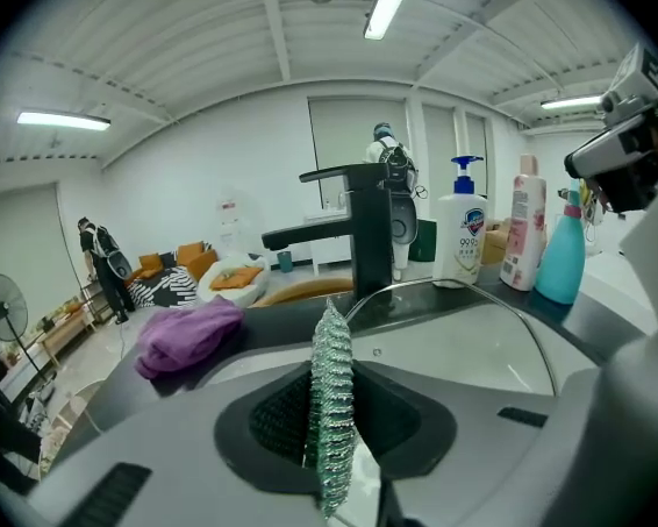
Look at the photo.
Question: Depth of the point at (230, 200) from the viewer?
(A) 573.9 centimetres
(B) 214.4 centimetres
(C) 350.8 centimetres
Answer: (B)

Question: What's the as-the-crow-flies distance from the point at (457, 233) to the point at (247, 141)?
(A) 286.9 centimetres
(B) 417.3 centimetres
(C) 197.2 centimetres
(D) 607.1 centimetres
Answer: (A)

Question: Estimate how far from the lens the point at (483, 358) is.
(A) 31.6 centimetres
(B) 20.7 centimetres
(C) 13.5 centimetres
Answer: (C)

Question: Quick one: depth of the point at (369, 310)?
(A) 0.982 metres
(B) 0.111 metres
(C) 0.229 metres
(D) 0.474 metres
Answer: (C)

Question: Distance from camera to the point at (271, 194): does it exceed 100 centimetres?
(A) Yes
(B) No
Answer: (A)

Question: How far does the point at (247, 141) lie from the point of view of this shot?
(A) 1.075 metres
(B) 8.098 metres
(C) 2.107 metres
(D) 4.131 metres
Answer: (C)

